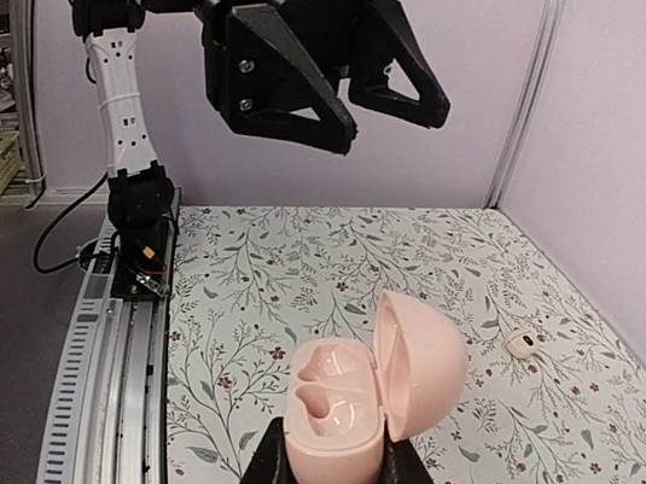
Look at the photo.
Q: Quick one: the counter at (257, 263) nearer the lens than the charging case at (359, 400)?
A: No.
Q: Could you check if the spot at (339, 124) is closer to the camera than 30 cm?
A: Yes.
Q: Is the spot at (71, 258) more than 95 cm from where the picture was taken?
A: No.
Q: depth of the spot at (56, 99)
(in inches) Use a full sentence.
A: Along the camera's viewing axis, the spot at (56, 99) is 23.9 in out.
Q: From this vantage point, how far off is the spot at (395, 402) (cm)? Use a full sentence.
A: The estimated depth of the spot at (395, 402) from the camera is 7.7 cm.
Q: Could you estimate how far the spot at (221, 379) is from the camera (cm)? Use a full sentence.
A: Along the camera's viewing axis, the spot at (221, 379) is 44.0 cm out.
